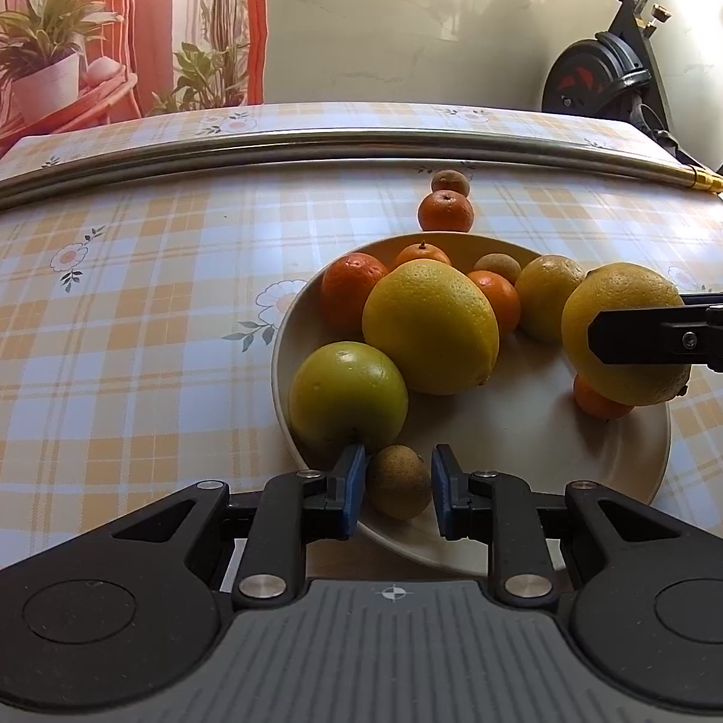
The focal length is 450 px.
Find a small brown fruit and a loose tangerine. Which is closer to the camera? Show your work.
Small brown fruit: pixel (399, 482), depth ≈ 15.4 cm
Loose tangerine: pixel (446, 210), depth ≈ 28.8 cm
Depths: 15.4 < 28.8
Closer: small brown fruit
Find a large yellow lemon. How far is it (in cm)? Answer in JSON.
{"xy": [618, 287], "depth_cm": 15.6}
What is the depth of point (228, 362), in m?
0.22
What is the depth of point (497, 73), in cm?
136.6
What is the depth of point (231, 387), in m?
0.21
